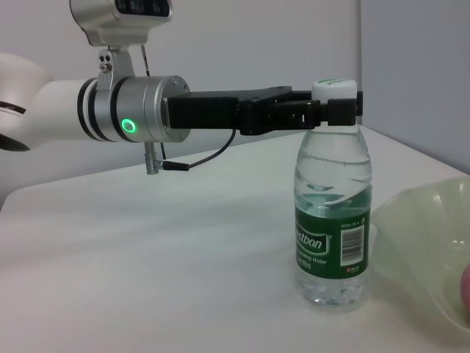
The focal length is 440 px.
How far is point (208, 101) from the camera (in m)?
0.319
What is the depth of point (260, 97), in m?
0.313
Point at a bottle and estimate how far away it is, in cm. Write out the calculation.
Position in the image: (333, 170)
Opposite edges: (295, 216), (369, 216)
Size in pixels = 369 - 295 = 74 px
Physical size ≈ 5.5 cm
Distance = focal length × physical size / size in pixels = 440 × 5.5 / 74 = 32.7 cm
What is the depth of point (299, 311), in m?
0.370
